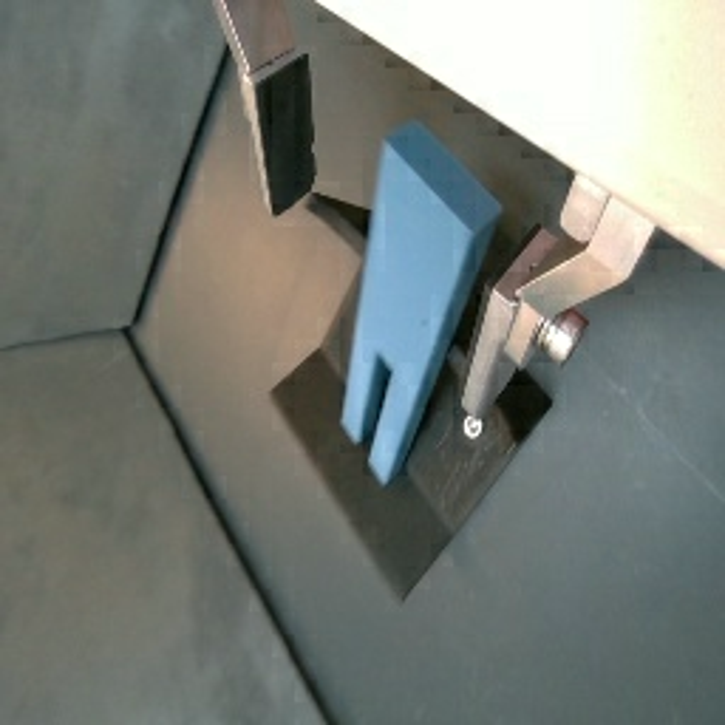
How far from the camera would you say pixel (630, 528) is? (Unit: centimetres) 20.5 centimetres
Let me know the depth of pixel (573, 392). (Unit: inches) 8.4 inches
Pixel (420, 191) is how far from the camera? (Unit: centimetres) 14.0 centimetres
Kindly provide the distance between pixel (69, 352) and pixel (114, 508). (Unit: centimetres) 13.1 centimetres
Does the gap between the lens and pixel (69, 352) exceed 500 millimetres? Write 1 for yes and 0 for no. 0
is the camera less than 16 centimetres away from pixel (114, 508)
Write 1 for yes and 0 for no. 0
